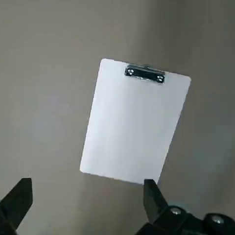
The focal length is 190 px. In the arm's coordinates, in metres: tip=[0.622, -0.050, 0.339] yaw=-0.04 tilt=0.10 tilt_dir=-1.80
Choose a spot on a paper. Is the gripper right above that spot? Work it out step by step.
Paper: pixel (135, 126)
Spot straight below the gripper: (100, 110)
Offset right in the picture ~ 0.090 m
Offset up in the picture ~ -0.043 m
Picture right, in the arm's axes = (cos(yaw), sin(yaw)) = (cos(-0.04), sin(-0.04)) = (0.999, -0.040)
Picture up, in the arm's axes = (-sin(yaw), cos(yaw)) = (0.040, 0.999)
Move = offset right * picture right + offset up * picture up = 0.090 * (0.999, -0.040) + (-0.043) * (0.040, 0.999) = (0.088, -0.047) m
New position = tip + move = (0.622, -0.050) + (0.088, -0.047) = (0.710, -0.097) m
Distance to move = sqrt(0.088**2 + (-0.047)**2) = 0.100 m
Lined up (within 0.02 m)? 0.100 >= 0.02, so no
